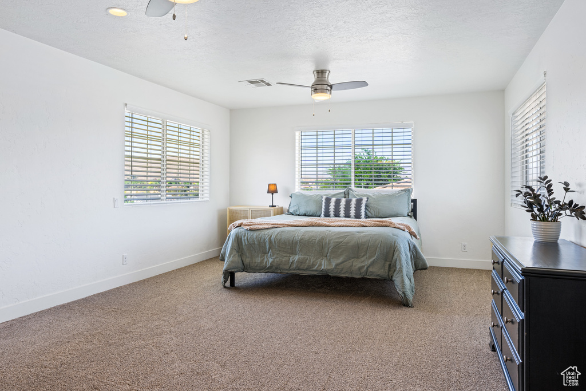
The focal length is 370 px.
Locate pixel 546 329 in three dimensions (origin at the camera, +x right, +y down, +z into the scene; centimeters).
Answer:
(104, 55, 153)

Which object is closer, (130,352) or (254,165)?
(130,352)

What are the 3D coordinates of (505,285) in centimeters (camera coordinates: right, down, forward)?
(115, 49, 202)

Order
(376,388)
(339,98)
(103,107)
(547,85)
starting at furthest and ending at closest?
(339,98) > (103,107) > (547,85) > (376,388)

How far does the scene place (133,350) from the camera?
98.3 inches

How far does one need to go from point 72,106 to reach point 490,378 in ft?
13.5

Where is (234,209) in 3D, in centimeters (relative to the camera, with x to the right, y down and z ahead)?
(-93, 23, 588)

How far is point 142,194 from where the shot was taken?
4578mm

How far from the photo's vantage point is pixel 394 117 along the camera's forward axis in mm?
5473

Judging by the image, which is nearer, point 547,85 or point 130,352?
point 130,352

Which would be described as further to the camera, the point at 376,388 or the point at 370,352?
the point at 370,352

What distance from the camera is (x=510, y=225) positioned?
4.52 m

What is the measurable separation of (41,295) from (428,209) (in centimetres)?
468

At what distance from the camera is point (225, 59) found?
384 cm

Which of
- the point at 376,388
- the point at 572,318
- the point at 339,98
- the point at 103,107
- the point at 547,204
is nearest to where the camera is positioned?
the point at 572,318

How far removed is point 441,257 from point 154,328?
397 cm

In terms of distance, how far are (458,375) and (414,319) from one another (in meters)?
0.95

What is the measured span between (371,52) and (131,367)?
10.7ft

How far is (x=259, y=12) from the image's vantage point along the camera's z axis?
280cm

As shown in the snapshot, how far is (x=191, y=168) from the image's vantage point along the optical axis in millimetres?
5469

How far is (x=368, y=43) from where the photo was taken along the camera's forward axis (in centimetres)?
338

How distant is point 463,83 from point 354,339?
356 centimetres

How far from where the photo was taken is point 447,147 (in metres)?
5.23
